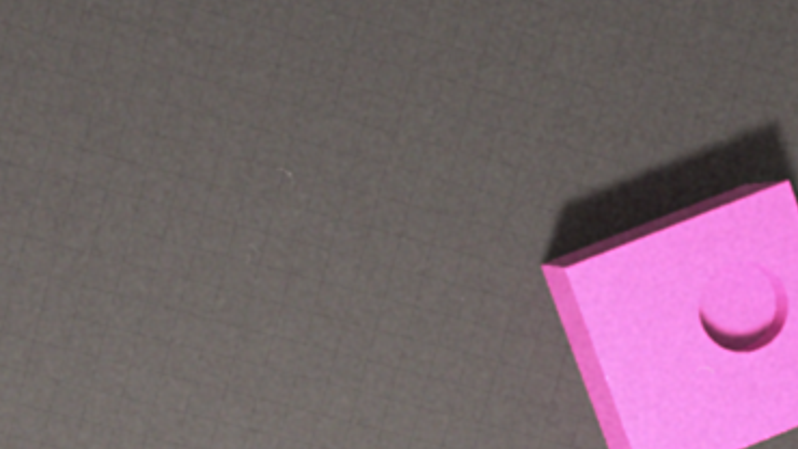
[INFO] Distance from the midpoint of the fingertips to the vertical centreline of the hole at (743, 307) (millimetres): 164
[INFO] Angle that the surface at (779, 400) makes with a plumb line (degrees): 90
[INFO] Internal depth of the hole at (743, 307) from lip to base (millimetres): 10
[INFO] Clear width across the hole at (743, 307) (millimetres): 37
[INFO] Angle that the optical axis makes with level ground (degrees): 83
